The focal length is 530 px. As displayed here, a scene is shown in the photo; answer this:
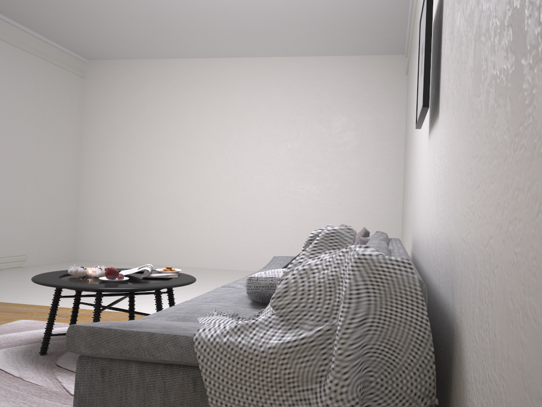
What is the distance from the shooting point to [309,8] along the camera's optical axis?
19.8 feet

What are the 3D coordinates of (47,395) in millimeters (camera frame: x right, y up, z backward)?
(-996, -856, -2390)

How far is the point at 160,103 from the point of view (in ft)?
27.4

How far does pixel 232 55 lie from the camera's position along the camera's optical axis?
316 inches

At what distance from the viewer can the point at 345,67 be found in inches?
305

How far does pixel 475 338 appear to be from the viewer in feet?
3.75

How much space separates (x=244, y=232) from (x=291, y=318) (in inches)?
254

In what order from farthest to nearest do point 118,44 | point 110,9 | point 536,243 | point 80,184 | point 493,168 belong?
point 80,184
point 118,44
point 110,9
point 493,168
point 536,243

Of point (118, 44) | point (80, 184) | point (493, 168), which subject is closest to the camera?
point (493, 168)

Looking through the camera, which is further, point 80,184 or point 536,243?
point 80,184

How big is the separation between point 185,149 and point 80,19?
7.75 feet

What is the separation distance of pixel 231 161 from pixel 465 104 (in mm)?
6763

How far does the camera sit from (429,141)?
2.70m

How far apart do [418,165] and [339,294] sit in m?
2.39

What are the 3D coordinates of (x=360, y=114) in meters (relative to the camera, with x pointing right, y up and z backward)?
(1.30, 1.29, -7.68)

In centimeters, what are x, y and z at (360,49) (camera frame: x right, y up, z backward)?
(125, 215, -743)

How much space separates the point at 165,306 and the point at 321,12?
3742 millimetres

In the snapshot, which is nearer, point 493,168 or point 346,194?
point 493,168

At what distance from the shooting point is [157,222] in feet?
27.3

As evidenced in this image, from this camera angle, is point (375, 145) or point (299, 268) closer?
point (299, 268)

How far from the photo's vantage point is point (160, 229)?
8300 mm

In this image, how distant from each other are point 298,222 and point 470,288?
6614mm

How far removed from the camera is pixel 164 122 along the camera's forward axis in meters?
8.34
